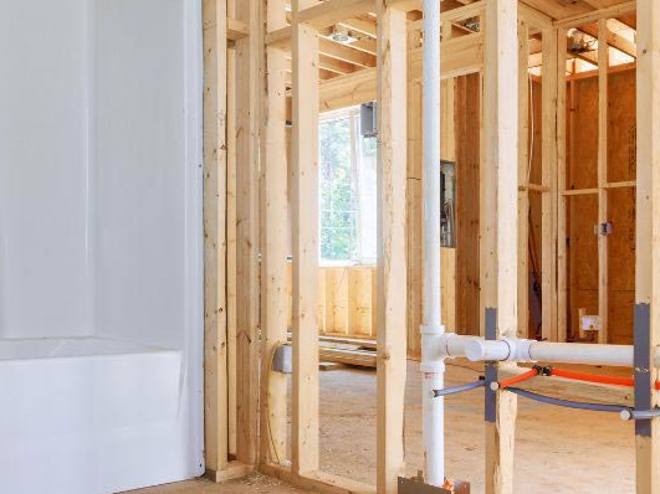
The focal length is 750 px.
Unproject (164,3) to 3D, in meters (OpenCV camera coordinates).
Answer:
(-0.68, -1.01, 3.20)

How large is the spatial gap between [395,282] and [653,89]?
1.10m

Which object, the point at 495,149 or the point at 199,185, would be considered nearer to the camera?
the point at 495,149

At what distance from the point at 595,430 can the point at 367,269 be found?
5.05m

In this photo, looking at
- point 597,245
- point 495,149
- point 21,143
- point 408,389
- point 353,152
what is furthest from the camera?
point 353,152

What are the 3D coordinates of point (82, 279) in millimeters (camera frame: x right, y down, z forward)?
(-1154, 155, 3696)

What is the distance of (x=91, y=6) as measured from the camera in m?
3.78

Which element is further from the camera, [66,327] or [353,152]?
[353,152]

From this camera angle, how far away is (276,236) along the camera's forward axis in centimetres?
303

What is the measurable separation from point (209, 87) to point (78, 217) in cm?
103

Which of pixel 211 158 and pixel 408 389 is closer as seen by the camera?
pixel 211 158

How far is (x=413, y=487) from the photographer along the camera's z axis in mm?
2368

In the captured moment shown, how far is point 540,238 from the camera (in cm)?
715

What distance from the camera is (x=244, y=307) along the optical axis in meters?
3.16

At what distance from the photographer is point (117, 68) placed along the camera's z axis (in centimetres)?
355

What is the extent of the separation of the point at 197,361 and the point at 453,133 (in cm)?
424

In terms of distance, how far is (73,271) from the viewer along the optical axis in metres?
3.68

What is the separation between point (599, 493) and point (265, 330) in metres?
1.42

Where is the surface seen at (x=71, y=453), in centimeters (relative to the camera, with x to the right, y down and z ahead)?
(-94, 76, 287)

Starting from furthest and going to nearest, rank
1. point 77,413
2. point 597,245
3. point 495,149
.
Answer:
1. point 597,245
2. point 77,413
3. point 495,149

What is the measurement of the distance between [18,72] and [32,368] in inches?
59.4

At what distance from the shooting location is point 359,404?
4.62 m

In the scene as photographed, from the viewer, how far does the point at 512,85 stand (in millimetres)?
2141
